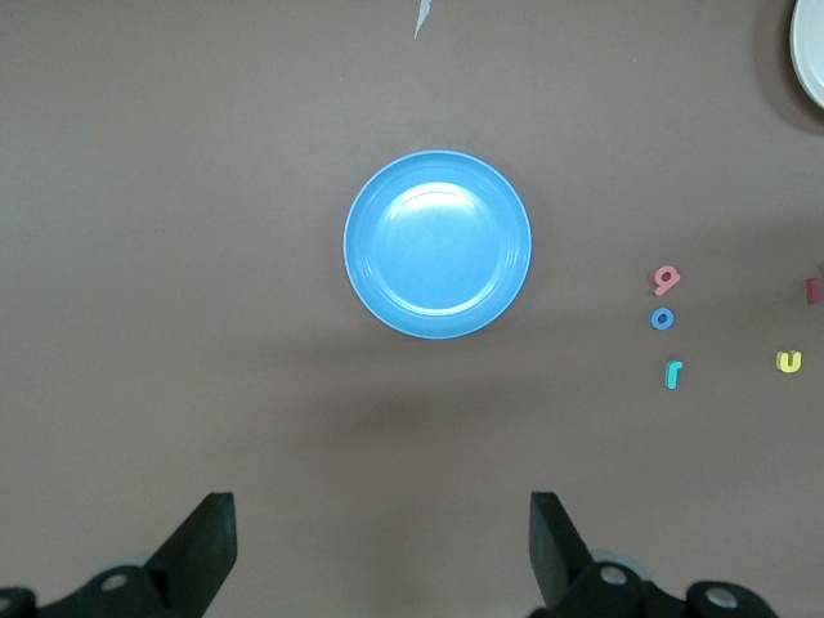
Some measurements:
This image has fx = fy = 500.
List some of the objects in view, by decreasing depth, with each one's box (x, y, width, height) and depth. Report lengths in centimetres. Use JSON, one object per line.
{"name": "yellow letter u", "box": [776, 350, 26, 23], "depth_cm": 56.9}
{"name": "blue letter o", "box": [650, 308, 25, 23], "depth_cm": 56.5}
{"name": "blue plate", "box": [344, 151, 188, 188], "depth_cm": 54.5}

